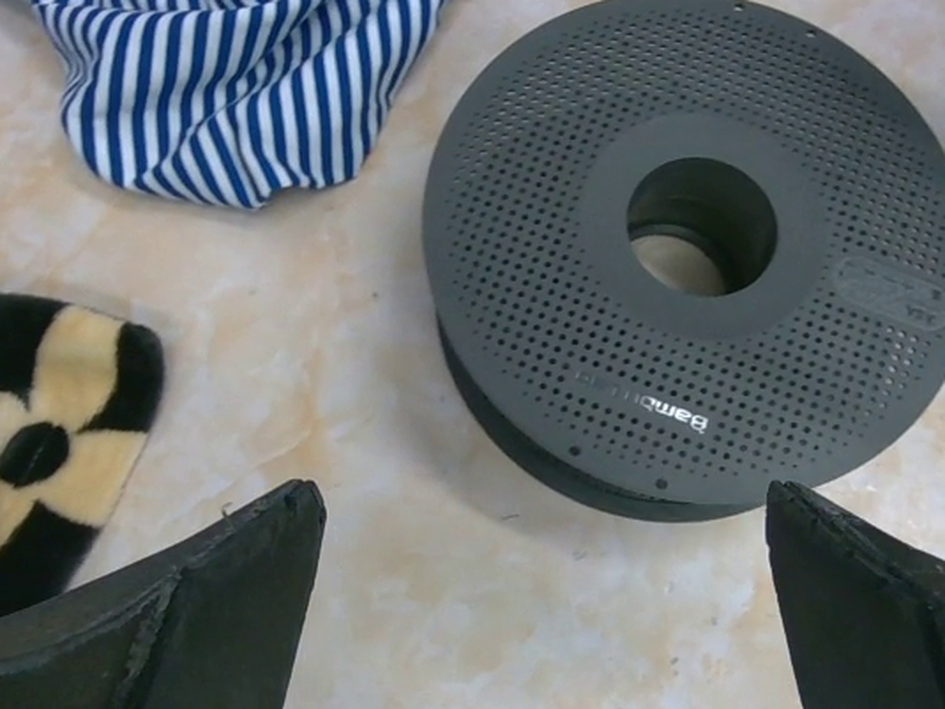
If the gripper sweeps from the far right of the camera view to the far left, does it pass the black round spool before or after passing its current position? -> Before
Does the striped cloth located at column 235, row 75 come before or after the image centre in a left-to-right scan? -> Before
Moving sideways at a steady speed, the black round spool would exit the picture slowest by heading which way, right or left? -> Left
